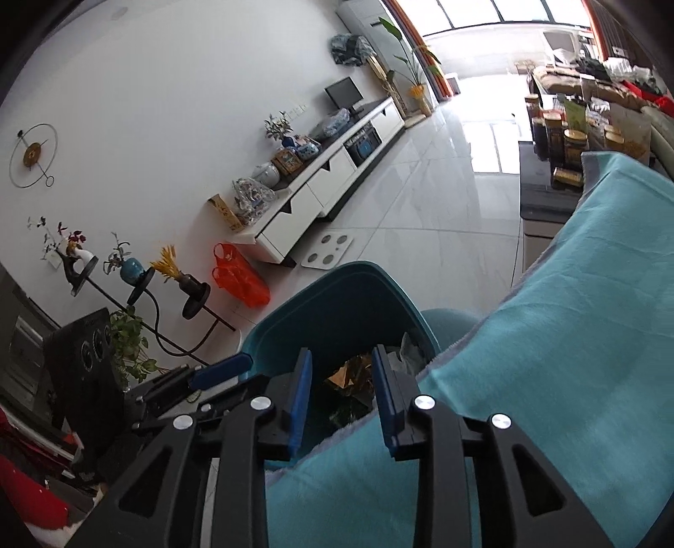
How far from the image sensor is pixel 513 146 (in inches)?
53.08

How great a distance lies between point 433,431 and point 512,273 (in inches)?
41.78

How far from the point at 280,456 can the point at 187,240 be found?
5.502ft

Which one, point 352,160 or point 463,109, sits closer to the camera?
point 352,160

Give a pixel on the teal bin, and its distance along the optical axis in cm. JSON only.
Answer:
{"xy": [337, 291], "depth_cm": 30.3}

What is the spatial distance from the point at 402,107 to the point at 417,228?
6.762ft

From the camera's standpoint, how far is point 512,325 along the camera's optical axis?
11.1cm

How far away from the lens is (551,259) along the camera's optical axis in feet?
0.399

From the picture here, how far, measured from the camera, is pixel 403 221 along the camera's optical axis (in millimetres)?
1406

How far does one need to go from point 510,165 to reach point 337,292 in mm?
1681

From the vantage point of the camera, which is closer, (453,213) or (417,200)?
(453,213)

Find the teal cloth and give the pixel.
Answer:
(569, 337)

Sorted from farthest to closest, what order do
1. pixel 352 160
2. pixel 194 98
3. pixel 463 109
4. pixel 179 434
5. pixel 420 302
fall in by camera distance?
pixel 463 109 → pixel 352 160 → pixel 194 98 → pixel 420 302 → pixel 179 434

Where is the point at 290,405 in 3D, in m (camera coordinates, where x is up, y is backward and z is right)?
(-0.039, -0.082, -0.017)

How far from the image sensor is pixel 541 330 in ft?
0.318

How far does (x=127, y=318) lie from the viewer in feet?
3.451

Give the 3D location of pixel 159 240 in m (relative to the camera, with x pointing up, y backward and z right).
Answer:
(0.311, -1.281, -1.094)

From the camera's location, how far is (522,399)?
0.085 m

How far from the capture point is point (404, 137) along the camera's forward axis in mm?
2190
